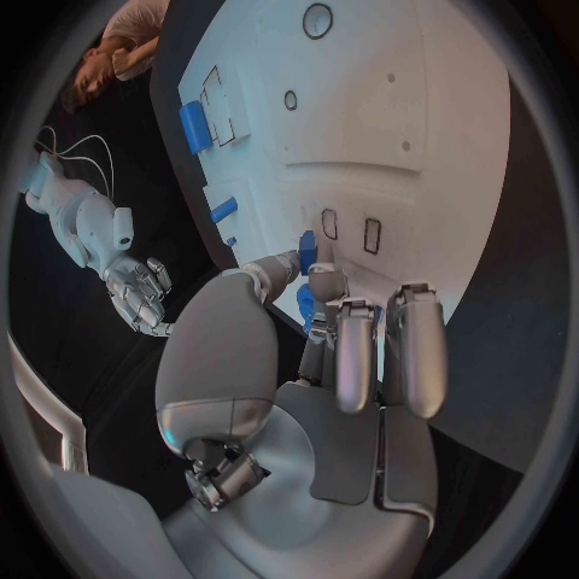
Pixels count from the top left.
So how far away from us is the point at (391, 156) in this picture? A rough figure will do.

3 in.

So how far away from us is the point at (226, 138) in this picture? A rough figure will do.

5 in.

So how far away from us is the point at (395, 158) in this picture? A rough figure will do.

3 in.

So how far away from us is the point at (193, 174) in this picture? A rough figure will do.

11 in.

So how far away from us is the point at (300, 189) in this picture? A rough figure will do.

5 in.

